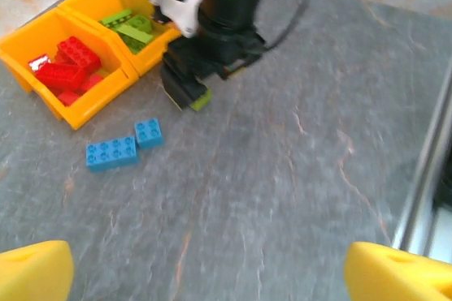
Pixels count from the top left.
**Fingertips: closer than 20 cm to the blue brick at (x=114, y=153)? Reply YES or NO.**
NO

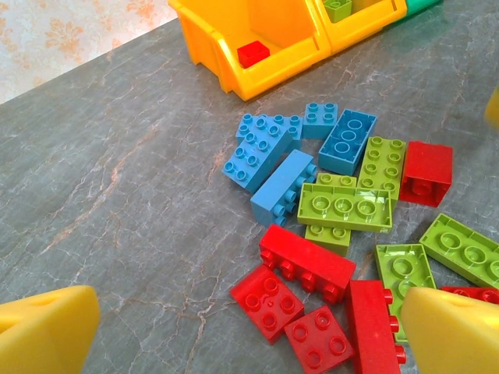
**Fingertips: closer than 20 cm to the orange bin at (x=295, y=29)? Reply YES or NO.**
NO

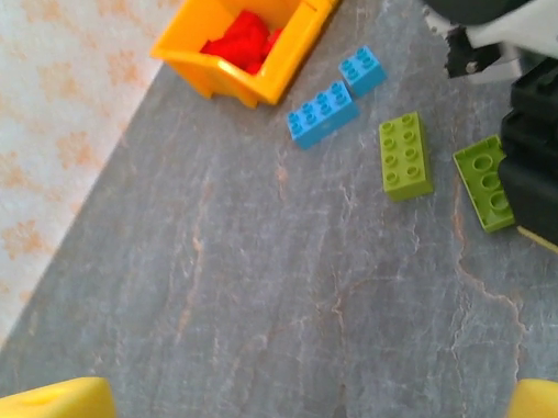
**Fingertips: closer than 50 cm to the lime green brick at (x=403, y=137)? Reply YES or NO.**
YES

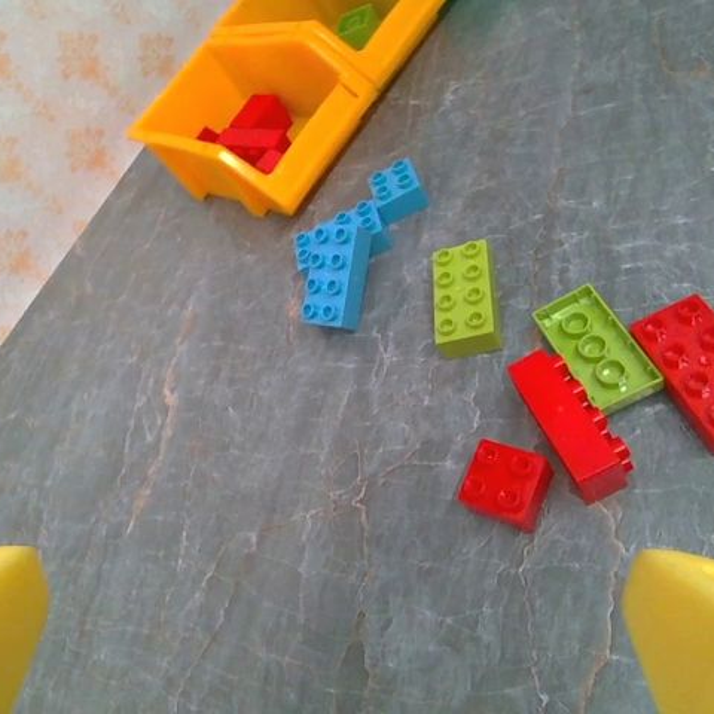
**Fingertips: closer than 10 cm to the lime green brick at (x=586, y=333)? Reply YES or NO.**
NO

